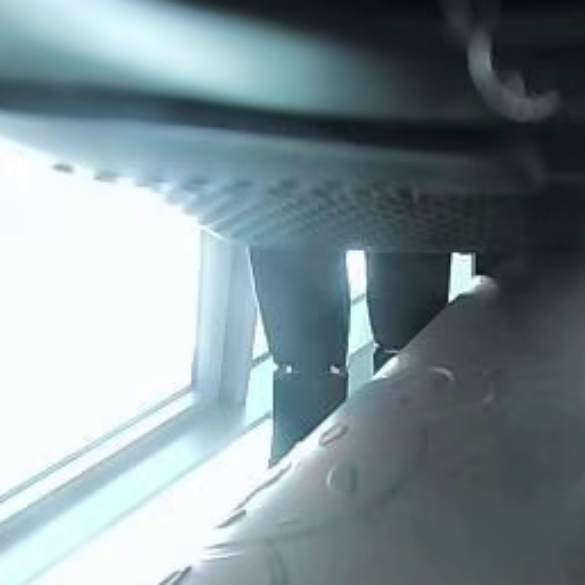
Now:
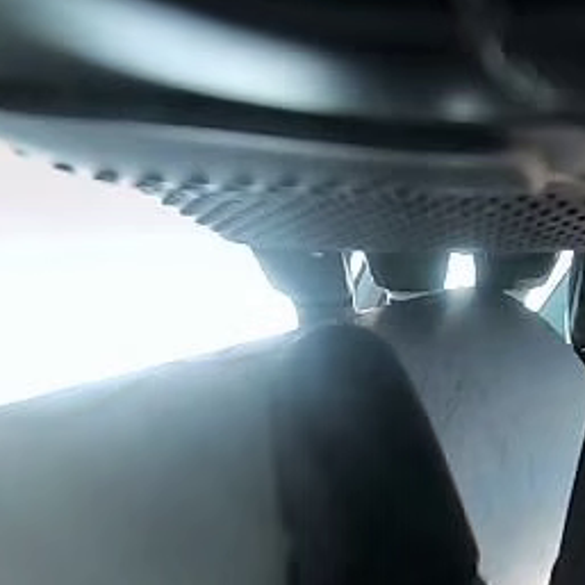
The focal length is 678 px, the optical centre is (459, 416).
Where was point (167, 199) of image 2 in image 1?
on the gripper
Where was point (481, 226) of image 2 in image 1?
on the gripper
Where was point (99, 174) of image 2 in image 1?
on the gripper
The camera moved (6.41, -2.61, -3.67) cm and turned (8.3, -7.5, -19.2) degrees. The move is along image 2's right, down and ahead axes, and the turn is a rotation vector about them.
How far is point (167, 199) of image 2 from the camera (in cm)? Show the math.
In image 1: it moves with the camera, so can't triangulate
Depth by eye ~ 6.8 cm
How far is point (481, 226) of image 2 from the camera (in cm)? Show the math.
In image 1: it moves with the camera, so can't triangulate
Depth by eye ~ 7.8 cm
